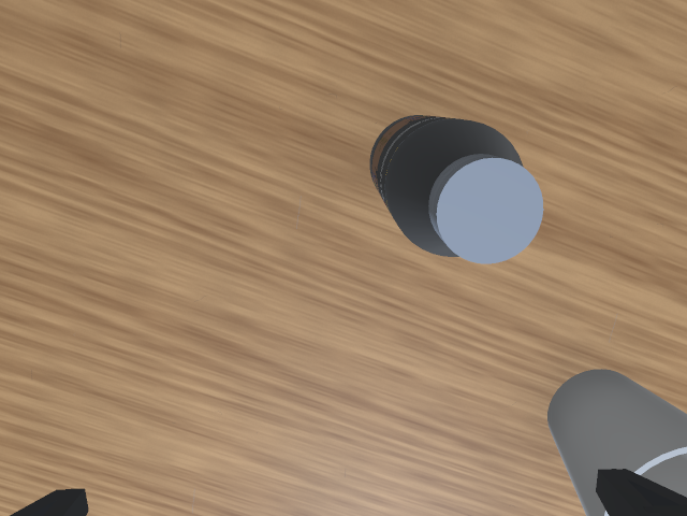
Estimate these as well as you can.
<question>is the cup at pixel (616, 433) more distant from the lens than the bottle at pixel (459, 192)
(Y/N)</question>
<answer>Y</answer>
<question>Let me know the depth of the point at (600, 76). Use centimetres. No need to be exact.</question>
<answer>28 centimeters</answer>
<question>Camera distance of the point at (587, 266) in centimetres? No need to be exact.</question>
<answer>31 centimeters</answer>
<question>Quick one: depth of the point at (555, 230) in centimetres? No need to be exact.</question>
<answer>30 centimeters</answer>
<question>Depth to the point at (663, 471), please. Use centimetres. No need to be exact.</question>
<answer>30 centimeters</answer>
